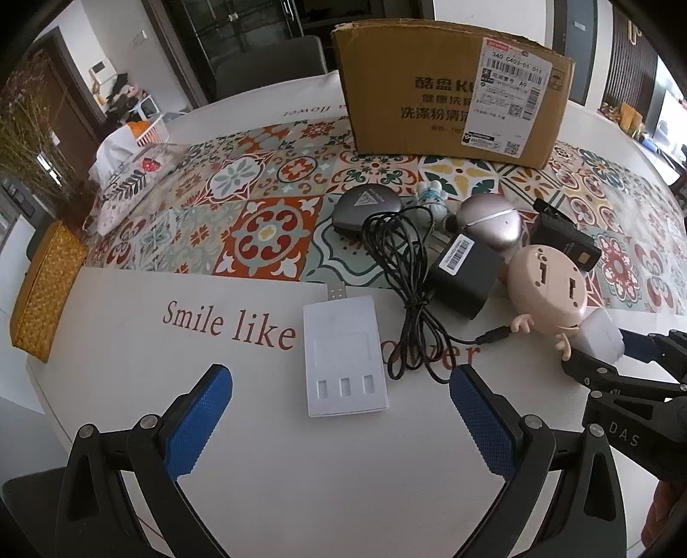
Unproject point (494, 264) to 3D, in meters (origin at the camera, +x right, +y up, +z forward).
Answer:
(0.105, 0.019, 0.158)

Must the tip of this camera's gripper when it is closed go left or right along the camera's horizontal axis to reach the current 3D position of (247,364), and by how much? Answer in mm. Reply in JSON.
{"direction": "left", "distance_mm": 71}

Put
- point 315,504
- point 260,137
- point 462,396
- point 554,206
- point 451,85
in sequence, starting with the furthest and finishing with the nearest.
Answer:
point 260,137
point 554,206
point 451,85
point 315,504
point 462,396

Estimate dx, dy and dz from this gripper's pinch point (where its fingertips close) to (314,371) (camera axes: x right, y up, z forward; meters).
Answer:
(-0.016, -0.015, 0.030)

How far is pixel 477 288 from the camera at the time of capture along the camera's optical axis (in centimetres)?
14.9

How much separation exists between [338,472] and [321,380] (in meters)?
0.064

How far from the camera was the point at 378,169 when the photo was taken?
263mm

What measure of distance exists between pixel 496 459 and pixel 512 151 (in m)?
0.296

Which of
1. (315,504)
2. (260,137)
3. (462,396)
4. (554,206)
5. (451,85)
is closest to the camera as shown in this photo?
(462,396)

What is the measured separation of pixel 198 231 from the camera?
27.3 centimetres

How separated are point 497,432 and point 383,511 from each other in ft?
0.373

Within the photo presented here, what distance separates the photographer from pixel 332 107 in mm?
370

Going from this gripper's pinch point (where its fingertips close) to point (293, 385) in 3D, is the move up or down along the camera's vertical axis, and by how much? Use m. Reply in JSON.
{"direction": "down", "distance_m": 0.030}

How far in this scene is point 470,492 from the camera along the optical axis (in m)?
0.118

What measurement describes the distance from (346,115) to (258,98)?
31.4 centimetres

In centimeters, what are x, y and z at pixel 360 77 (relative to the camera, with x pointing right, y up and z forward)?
(1.8, 19.7, 18.4)

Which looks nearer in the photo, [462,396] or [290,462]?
[462,396]

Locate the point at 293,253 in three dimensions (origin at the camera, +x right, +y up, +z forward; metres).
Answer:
(-0.042, 0.033, 0.228)

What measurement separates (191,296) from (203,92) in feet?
6.430

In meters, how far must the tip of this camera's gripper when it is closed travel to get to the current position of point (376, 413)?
0.055

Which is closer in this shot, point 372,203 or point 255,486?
point 255,486

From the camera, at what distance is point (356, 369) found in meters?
0.156

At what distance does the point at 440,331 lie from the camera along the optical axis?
0.525 ft

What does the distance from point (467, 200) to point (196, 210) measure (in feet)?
1.022

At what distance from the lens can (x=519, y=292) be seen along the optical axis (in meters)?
0.144

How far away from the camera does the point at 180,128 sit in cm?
52.7

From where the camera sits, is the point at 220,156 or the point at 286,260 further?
the point at 220,156
